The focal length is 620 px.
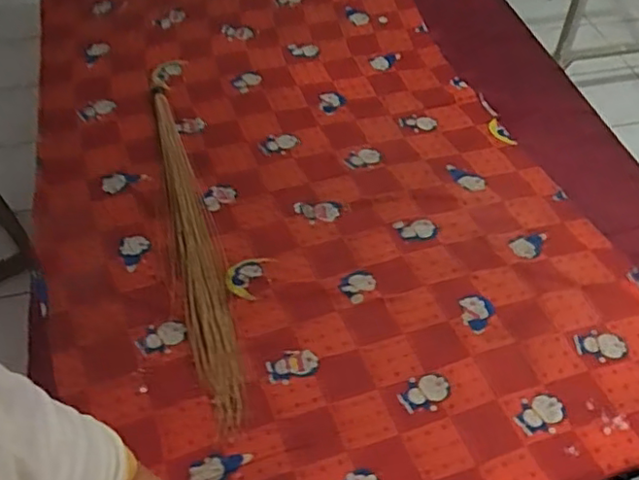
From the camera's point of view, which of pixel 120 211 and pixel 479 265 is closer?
pixel 479 265

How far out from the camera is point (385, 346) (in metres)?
1.010

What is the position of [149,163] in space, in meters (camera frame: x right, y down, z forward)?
(-0.369, -0.165, 1.342)

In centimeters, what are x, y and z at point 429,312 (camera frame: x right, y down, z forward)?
(18.7, 12.3, 105.2)

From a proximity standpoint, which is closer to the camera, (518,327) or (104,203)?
(518,327)

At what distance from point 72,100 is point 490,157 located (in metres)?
1.105

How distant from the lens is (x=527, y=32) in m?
1.711

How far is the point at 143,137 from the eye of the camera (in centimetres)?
146.1

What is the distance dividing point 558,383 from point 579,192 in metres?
0.452

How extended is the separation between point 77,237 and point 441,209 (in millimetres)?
726

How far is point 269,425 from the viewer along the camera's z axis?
3.020ft

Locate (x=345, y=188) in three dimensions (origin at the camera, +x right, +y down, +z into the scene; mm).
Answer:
(52, -103, 1248)

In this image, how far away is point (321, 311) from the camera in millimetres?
1061

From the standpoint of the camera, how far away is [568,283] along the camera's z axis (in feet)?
3.585

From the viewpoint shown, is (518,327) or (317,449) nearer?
(317,449)

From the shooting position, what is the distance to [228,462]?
2.889 ft

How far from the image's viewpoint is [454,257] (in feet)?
3.749

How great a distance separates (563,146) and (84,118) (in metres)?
1.098

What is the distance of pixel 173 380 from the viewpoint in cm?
98.0

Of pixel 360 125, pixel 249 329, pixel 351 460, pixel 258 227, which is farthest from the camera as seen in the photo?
pixel 360 125

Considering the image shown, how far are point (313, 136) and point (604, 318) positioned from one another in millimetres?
725

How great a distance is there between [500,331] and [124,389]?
614mm

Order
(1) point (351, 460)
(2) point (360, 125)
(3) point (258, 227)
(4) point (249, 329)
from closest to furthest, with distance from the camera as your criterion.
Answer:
1. (1) point (351, 460)
2. (4) point (249, 329)
3. (3) point (258, 227)
4. (2) point (360, 125)
